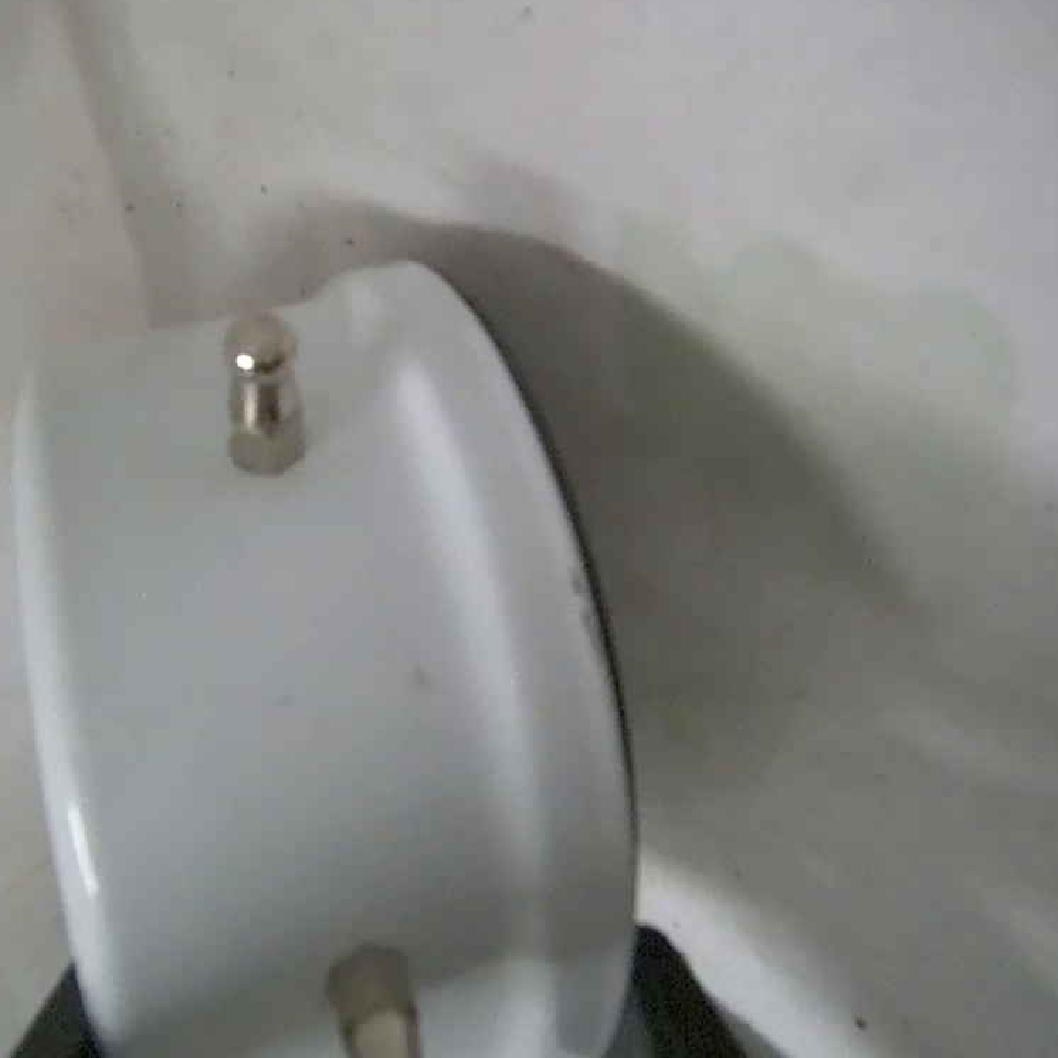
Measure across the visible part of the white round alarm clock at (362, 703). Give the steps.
Actual size ≈ 4.6 cm
Opposite edges: (39, 768), (608, 655)
Size in pixels = √((608 − 39)² + (768 − 655)²) = 580 px
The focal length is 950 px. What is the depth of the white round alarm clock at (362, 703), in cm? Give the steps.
Distance from the camera = focal length × actual size ÷ size in pixels = 950 × 4.6 ÷ 580 = 7.5 cm
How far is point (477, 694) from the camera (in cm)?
7.8
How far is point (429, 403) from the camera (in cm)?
8.2
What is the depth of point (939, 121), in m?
0.055
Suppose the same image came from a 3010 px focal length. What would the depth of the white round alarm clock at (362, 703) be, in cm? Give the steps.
Distance from the camera = focal length × actual size ÷ size in pixels = 3010 × 4.6 ÷ 580 = 23.9 cm
